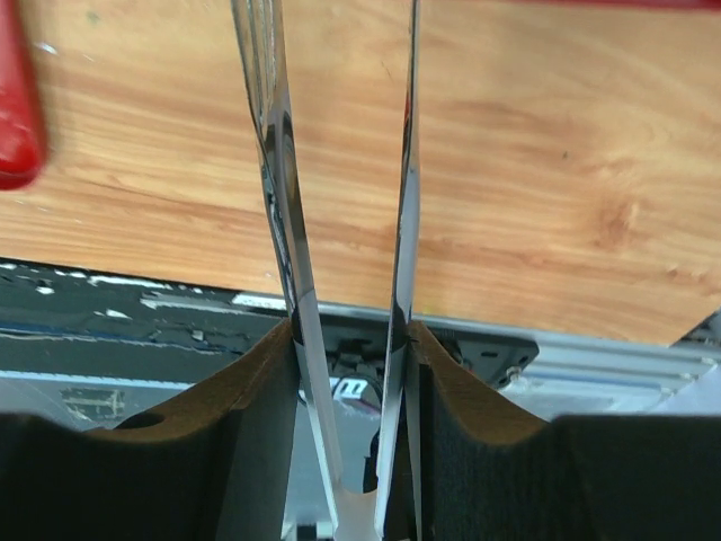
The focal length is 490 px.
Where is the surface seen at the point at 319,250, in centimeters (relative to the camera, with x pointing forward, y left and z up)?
(30.6, 2.5, 1.2)

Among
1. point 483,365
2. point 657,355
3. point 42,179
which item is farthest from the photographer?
point 657,355

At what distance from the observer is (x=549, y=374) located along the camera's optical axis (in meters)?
0.45

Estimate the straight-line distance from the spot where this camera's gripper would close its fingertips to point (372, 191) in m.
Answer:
0.14

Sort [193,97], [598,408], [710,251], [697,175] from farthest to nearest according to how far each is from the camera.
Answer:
[598,408], [710,251], [697,175], [193,97]

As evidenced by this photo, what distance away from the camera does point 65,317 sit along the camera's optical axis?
331 mm

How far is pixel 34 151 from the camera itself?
230 millimetres

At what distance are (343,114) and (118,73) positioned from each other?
10.1 cm

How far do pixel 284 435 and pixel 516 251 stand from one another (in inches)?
9.66

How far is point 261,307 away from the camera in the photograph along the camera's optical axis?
342mm

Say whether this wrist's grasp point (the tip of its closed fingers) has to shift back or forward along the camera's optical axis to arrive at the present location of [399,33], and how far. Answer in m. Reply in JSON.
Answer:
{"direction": "forward", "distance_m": 0.061}

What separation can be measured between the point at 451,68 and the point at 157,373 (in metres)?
0.31

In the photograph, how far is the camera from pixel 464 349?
39.3cm

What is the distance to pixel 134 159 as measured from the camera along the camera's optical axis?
0.25 meters

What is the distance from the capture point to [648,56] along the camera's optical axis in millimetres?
227

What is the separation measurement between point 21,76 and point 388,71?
15.6 cm

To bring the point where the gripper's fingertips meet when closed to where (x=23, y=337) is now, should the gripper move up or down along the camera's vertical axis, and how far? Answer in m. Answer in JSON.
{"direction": "down", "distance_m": 0.027}

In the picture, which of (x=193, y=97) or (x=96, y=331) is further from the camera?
(x=96, y=331)

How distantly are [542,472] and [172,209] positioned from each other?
0.872 ft

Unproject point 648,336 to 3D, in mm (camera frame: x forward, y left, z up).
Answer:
(417, -253, -58)

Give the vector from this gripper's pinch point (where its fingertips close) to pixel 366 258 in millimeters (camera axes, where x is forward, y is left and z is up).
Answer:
(164, -6, 26)

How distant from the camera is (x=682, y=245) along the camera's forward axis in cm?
33.0

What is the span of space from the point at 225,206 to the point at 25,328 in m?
0.18

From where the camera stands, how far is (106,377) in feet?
1.26

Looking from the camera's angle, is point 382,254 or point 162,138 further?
point 382,254

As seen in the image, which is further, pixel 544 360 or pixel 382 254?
pixel 544 360

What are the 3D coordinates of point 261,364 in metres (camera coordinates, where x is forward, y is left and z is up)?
(0.104, 0.021, -0.020)
